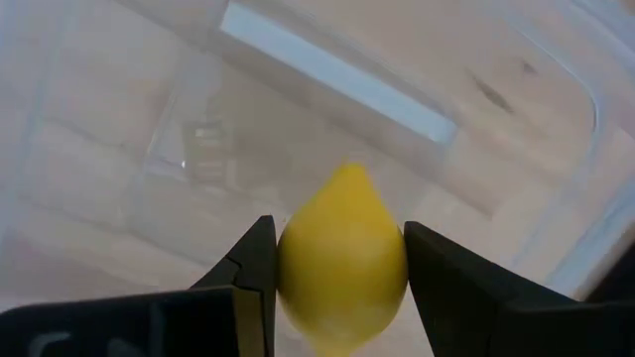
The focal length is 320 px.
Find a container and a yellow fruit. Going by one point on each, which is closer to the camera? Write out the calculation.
Container: at (190, 107), depth ≈ 13.7 cm
Yellow fruit: at (342, 269), depth ≈ 9.5 cm
Compare the depths: 9.5 < 13.7
Closer: yellow fruit
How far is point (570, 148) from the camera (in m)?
0.165
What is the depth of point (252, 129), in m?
0.143
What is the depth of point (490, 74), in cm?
14.9
